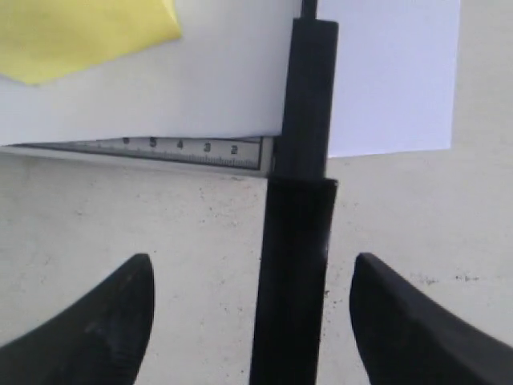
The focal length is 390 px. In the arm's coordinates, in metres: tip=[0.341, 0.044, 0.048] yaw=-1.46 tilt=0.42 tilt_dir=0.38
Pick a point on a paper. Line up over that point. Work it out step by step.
Paper: at (381, 114)
Spot straight below the gripper: (253, 281)
Gap right in the picture ≈ 0.050 m
Gap up in the picture ≈ 0.064 m
Picture right, in the arm's axes = (cos(yaw), sin(yaw)) = (cos(-1.46), sin(-1.46)) = (0.111, -0.994)
Picture up, in the arm's axes = (-sin(yaw), cos(yaw)) = (0.994, 0.111)
Move = gap right × picture right + gap up × picture up = 0.050 × (0.111, -0.994) + 0.064 × (0.994, 0.111) = (0.069, -0.043) m
Target = tip + move = (0.341, 0.044) + (0.069, -0.043) = (0.410, 0.001) m
Distance to move = √(0.069² + (-0.043)²) = 0.081 m
Lined up to begin with (within 0.02 m)? 0.081 ≥ 0.02, so no
